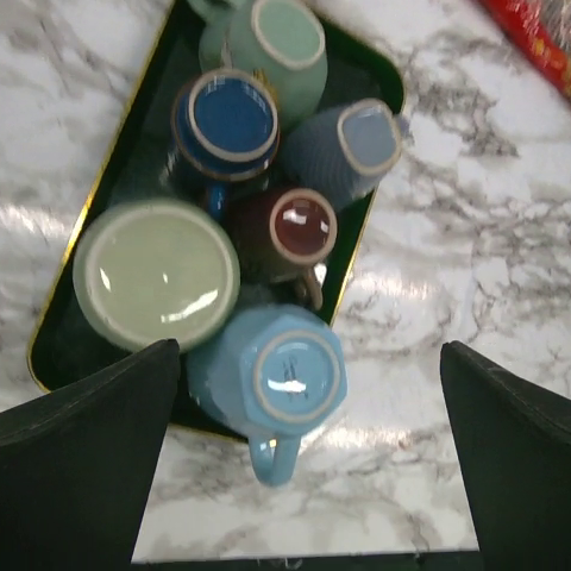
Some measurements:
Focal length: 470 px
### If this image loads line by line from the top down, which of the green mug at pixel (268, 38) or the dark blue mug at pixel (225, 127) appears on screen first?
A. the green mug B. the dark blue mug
A

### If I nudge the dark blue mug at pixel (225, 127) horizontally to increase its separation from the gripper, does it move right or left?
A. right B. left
B

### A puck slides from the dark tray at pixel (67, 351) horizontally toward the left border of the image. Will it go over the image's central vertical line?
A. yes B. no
B

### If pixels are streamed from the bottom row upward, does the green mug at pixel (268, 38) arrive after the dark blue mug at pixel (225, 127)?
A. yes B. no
A

